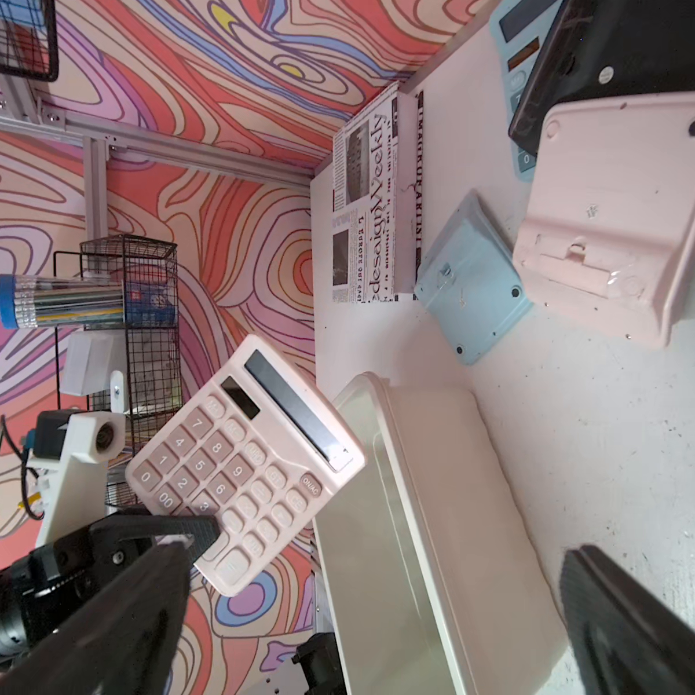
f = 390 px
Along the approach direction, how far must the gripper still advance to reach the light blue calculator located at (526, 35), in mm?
364 millimeters.
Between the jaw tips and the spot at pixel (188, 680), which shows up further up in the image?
The jaw tips.
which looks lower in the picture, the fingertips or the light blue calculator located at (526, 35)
The fingertips.
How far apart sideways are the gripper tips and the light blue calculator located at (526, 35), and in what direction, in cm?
Right by 12.5 centimeters.
